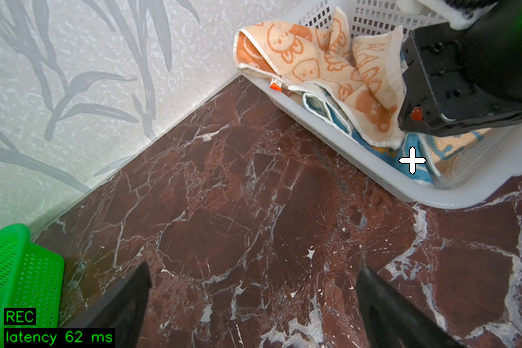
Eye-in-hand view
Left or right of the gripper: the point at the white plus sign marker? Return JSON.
{"result": "right"}
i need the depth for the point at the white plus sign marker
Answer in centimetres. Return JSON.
{"result_cm": 20.4}
